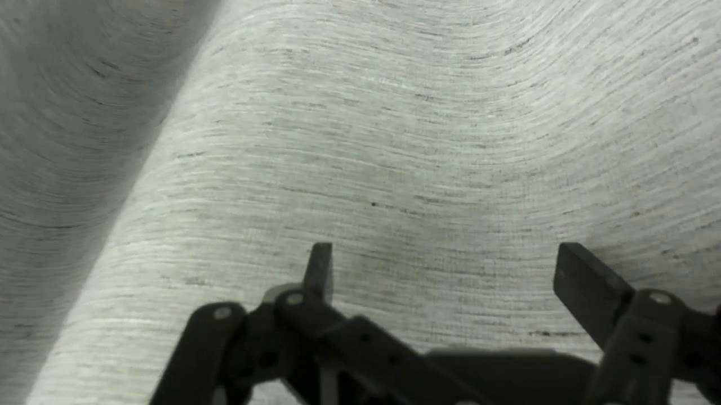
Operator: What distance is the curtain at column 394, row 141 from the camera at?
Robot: 20.1 centimeters
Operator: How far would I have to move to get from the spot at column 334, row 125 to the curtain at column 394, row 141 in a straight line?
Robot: 3.0 centimeters
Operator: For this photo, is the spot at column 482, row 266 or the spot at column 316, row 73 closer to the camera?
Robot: the spot at column 482, row 266
